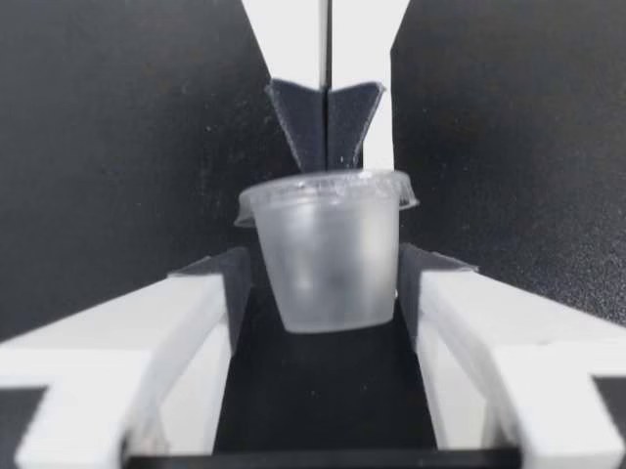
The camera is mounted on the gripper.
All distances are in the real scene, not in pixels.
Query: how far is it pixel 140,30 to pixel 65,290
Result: Around 9.1 cm.
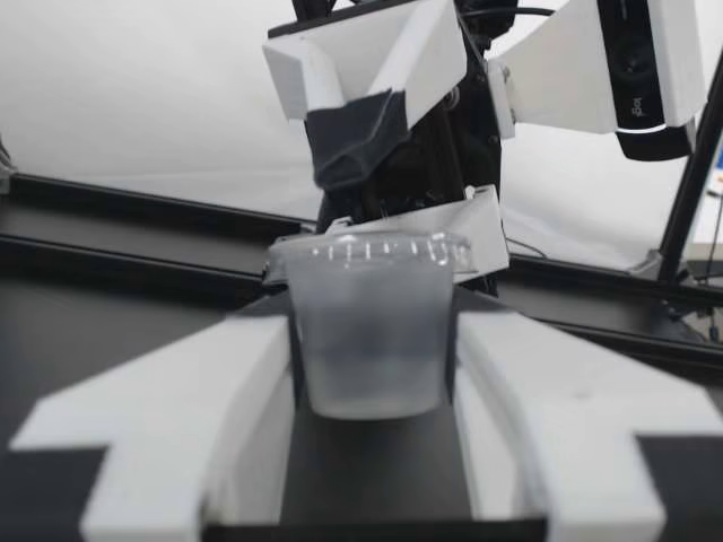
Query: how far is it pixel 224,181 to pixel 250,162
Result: Around 3.8 cm.
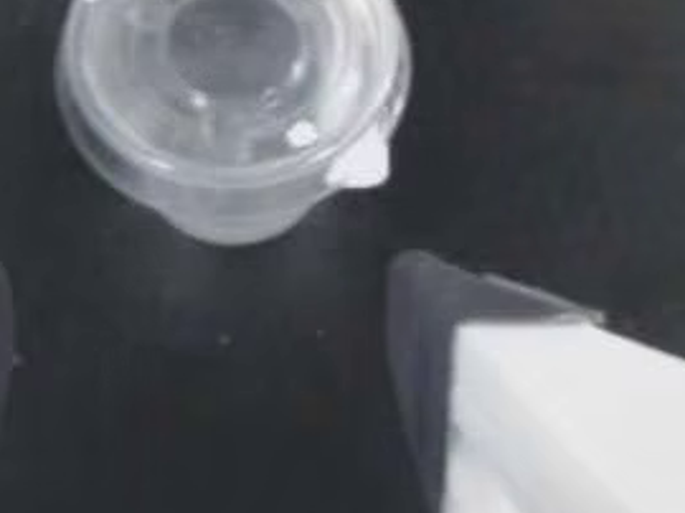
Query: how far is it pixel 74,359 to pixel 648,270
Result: Around 8.1 cm.
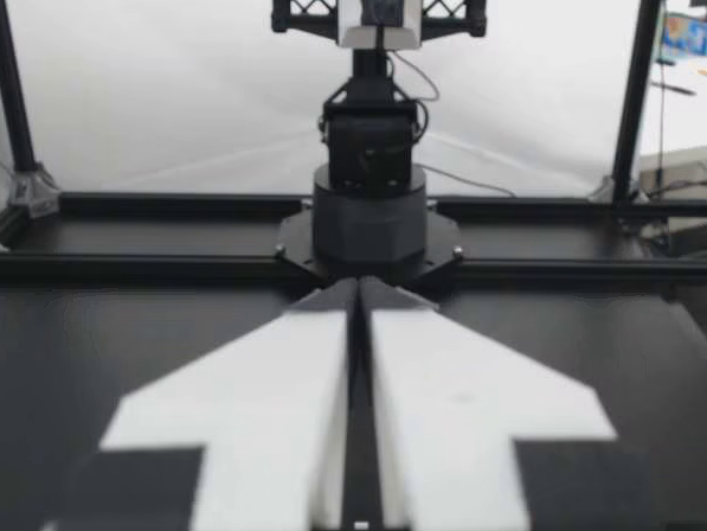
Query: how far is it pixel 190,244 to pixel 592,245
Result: Around 44.4 cm.
